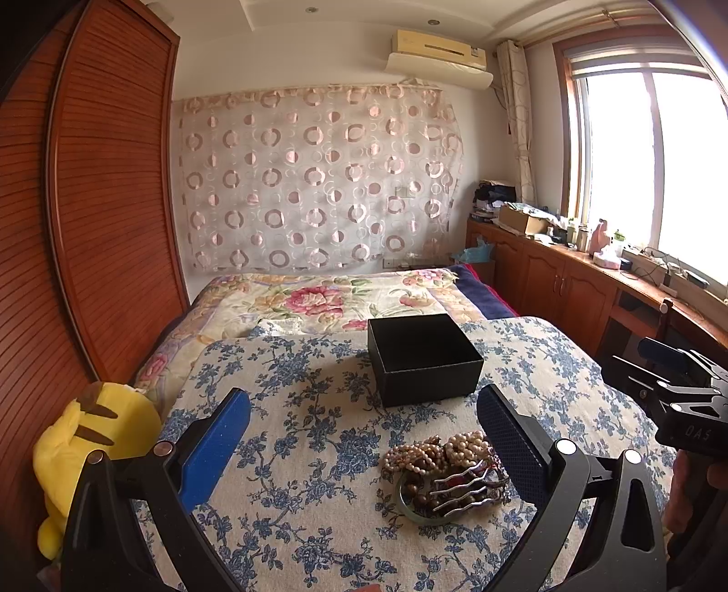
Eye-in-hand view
Prompt: In three-dimensional space, how far apart are the silver wavy-toothed hair clip @ (469,487) and the point at (235,252) in cm? Roughly is fine. Format: JSON
Response: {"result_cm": 224}

Prompt: Tell me if the blue-flowered cloth @ (319,456) is nearer to the camera than 10 cm. Format: JSON
Response: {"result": false}

Prompt: delta depth the point at (484,172) vs the point at (597,343) in cm? Roughly is fine. Format: JSON
Response: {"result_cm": 101}

